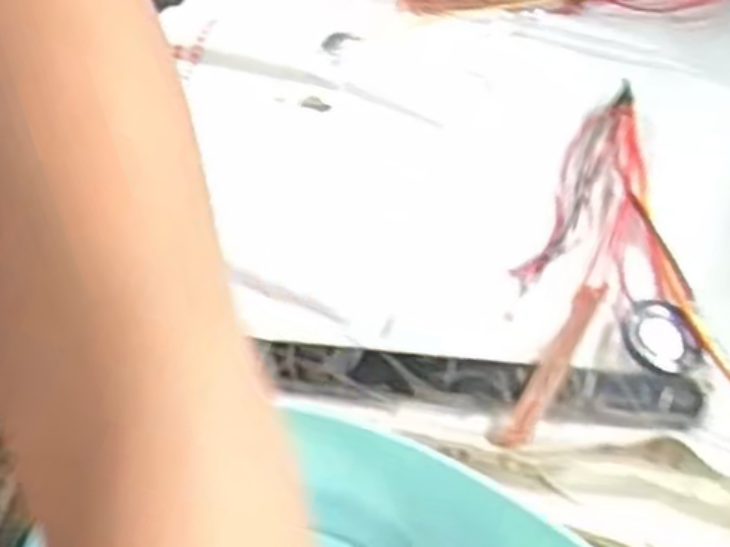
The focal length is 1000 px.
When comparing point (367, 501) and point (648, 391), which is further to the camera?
point (648, 391)

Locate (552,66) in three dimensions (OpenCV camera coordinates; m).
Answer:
(0.079, -0.087, 0.422)

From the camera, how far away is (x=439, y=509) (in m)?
0.252

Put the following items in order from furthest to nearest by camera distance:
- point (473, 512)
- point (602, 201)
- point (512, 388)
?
point (602, 201), point (512, 388), point (473, 512)

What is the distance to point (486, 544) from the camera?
9.89 inches

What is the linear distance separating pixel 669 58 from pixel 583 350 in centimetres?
15.9

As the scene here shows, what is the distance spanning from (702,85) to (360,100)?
0.149m

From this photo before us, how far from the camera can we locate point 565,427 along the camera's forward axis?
0.337m

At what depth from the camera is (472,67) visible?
41.2 cm

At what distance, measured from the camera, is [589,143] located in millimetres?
405

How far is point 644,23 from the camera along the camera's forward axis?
450mm

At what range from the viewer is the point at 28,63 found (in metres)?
0.195

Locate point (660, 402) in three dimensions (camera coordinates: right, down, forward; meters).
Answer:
(0.099, 0.043, 0.344)

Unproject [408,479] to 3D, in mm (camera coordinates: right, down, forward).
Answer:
(11, 51, 252)

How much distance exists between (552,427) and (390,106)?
0.464 feet

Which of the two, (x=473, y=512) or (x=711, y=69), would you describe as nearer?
(x=473, y=512)

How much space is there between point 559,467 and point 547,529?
70 millimetres

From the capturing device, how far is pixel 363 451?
0.252 meters

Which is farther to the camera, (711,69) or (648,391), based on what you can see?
(711,69)

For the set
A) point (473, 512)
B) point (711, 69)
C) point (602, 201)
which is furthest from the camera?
point (711, 69)

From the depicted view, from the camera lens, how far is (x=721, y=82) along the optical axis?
1.414ft

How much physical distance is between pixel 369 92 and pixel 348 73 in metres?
0.012

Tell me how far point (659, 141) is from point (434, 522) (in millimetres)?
229
